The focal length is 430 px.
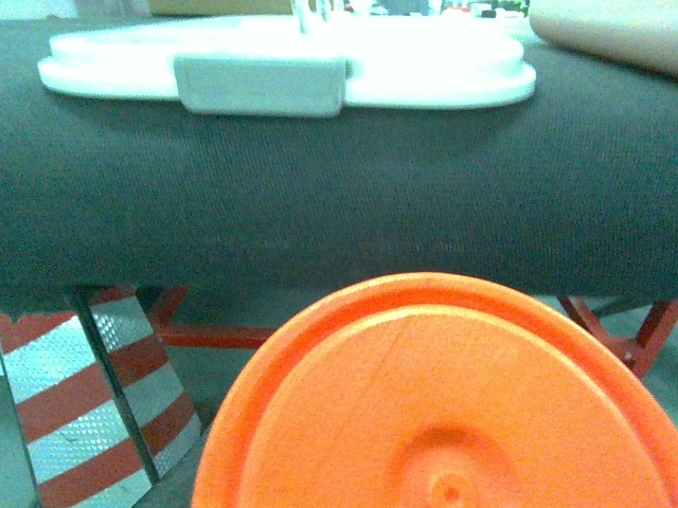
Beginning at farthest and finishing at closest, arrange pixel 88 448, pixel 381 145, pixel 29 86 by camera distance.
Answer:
pixel 88 448 → pixel 29 86 → pixel 381 145

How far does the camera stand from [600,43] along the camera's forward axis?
25.2 centimetres

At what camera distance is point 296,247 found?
180 millimetres

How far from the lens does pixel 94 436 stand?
1.891 ft

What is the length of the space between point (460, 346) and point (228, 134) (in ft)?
0.45

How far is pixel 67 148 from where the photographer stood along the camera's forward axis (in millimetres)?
172

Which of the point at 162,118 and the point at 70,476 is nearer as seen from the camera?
the point at 162,118

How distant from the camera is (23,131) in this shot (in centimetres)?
17.5

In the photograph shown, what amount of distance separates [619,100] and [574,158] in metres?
0.06

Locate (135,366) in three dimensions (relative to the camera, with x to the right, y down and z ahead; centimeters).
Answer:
(-29.5, 14.6, 59.6)

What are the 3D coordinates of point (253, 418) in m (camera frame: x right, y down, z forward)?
(-0.015, 0.025, 0.069)

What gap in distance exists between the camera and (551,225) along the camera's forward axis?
0.562 feet

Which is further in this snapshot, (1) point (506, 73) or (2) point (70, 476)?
(2) point (70, 476)

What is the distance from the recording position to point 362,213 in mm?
173

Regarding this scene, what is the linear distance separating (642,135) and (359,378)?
15.8 cm

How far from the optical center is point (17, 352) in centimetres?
51.8
